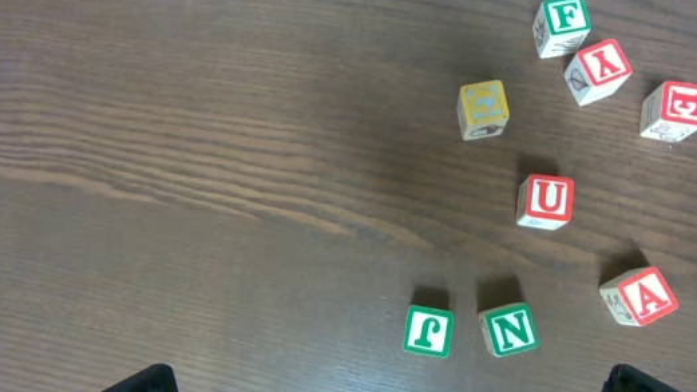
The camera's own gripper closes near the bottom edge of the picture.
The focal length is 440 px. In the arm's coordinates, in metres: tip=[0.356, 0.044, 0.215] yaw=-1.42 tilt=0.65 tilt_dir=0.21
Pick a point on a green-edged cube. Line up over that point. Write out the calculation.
Green-edged cube: pixel (428, 321)
Going straight down, the gripper lands at: (399, 343)
Offset right in the picture: about 0.020 m
Offset up in the picture: about 0.015 m
Picture right, in the arm's axes = (cos(yaw), sin(yaw)) = (cos(-1.42), sin(-1.42)) = (0.150, -0.989)
Picture up, in the arm's axes = (-sin(yaw), cos(yaw)) = (0.989, 0.150)
Move = offset right * picture right + offset up * picture up = 0.020 * (0.150, -0.989) + 0.015 * (0.989, 0.150) = (0.018, -0.018) m
New position = tip + move = (0.356, 0.044) + (0.018, -0.018) = (0.374, 0.026) m
Length of the move = sqrt(0.018^2 + (-0.018)^2) = 0.025 m
Lined up to begin with (within 0.02 m)? 0.025 >= 0.02, so no
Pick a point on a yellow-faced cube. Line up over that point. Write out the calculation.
Yellow-faced cube: pixel (482, 102)
Going straight down, the gripper lands at: (399, 343)
Offset right in the picture: about 0.060 m
Offset up in the picture: about 0.170 m
Picture right, in the arm's axes = (cos(yaw), sin(yaw)) = (cos(-1.42), sin(-1.42)) = (0.150, -0.989)
Picture up, in the arm's axes = (-sin(yaw), cos(yaw)) = (0.989, 0.150)
Move = offset right * picture right + offset up * picture up = 0.060 * (0.150, -0.989) + 0.170 * (0.989, 0.150) = (0.177, -0.034) m
New position = tip + move = (0.356, 0.044) + (0.177, -0.034) = (0.533, 0.010) m
Length of the move = sqrt(0.177^2 + (-0.034)^2) = 0.180 m
Lined up to begin with (within 0.02 m)? 0.180 >= 0.02, so no
